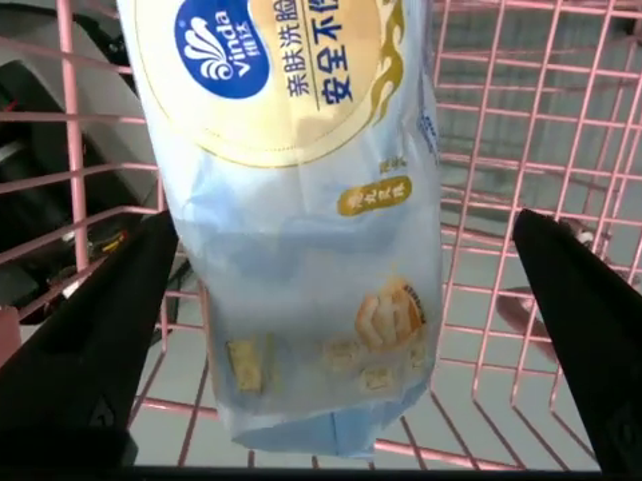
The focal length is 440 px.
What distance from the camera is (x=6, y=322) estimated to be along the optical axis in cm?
13.5

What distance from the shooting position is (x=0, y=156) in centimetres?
63.8

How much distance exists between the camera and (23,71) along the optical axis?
619 mm

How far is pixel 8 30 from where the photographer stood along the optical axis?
596 millimetres

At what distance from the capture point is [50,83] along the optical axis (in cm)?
62.6

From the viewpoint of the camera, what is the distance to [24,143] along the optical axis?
2.125 feet
